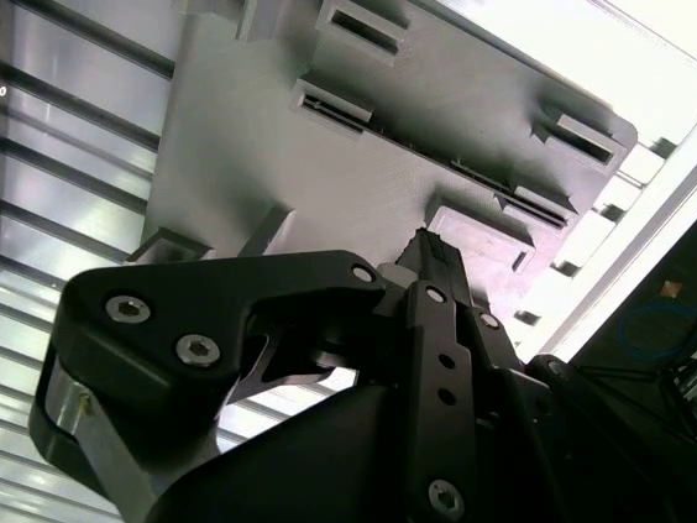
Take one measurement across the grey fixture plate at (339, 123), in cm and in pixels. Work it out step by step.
True size ~ 22.3 cm
Opposite edges: (171, 100), (604, 185)
Size in pixels = sqrt((604 - 171)**2 + (185 - 100)**2) = 441 px
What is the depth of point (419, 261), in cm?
15.2
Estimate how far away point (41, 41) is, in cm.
23.4
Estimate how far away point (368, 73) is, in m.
0.229
